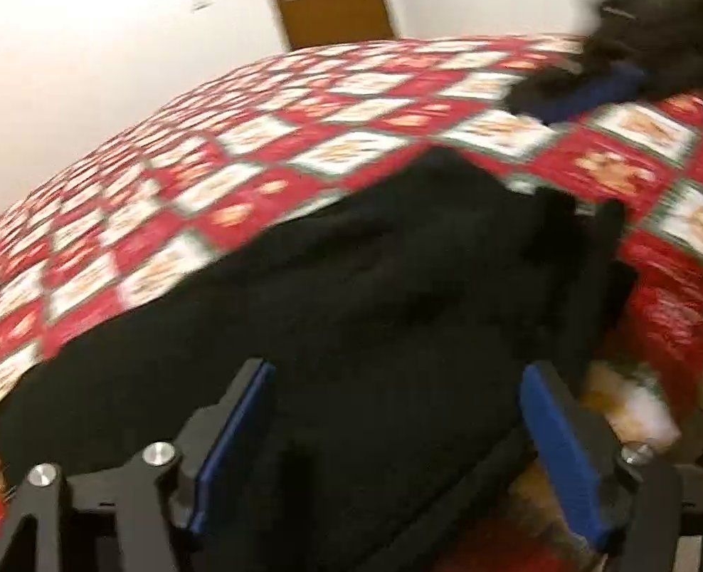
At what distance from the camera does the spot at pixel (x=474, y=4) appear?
Along the camera's viewing axis, the spot at pixel (x=474, y=4) is 2079 millimetres out.

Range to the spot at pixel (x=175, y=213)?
From the lens, the spot at pixel (x=175, y=213) is about 433 millimetres away.

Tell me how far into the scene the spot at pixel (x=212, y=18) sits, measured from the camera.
The z-distance from the camera to the spot at pixel (x=212, y=18) is 2091 millimetres.

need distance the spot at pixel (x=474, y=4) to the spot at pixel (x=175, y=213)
The straight-line distance between the spot at pixel (x=474, y=4) and the spot at pixel (x=175, y=213) is 2435 millimetres.

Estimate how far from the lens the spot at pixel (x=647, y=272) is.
The camera sees the spot at pixel (x=647, y=272) at a depth of 197 millimetres.

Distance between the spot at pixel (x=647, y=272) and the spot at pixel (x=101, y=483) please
Between the spot at pixel (x=647, y=272) and the spot at pixel (x=101, y=483), the distance is 251 millimetres.

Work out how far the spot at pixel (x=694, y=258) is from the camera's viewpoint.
The distance between the camera and the spot at pixel (x=694, y=258) comes out to 194 millimetres.

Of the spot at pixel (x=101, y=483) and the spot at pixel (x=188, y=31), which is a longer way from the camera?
Of the spot at pixel (x=101, y=483) and the spot at pixel (x=188, y=31), the more remote from the camera is the spot at pixel (x=188, y=31).

